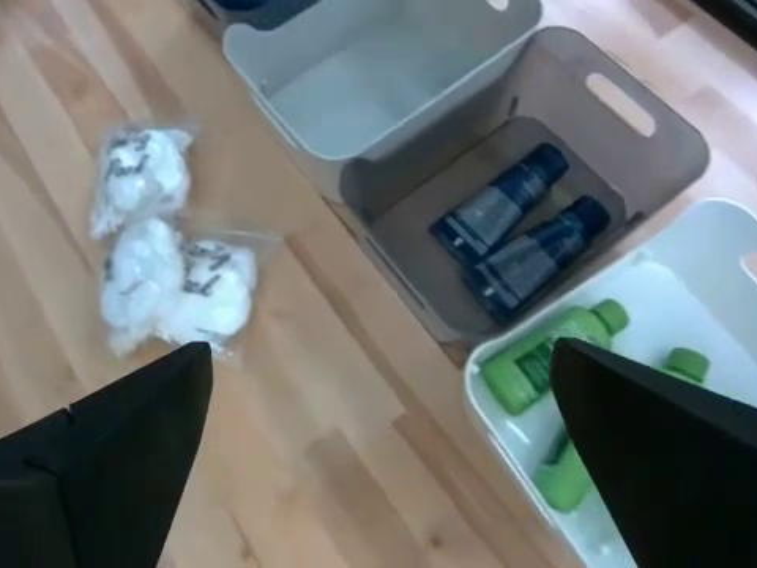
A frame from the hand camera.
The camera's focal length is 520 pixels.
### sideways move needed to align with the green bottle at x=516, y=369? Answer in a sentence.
I'd say 9.5 cm right.

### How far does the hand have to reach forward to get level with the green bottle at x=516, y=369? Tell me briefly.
About 18.3 cm, forward only.

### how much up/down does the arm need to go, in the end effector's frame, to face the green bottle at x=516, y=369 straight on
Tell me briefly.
Around 10.7 cm down, I think.

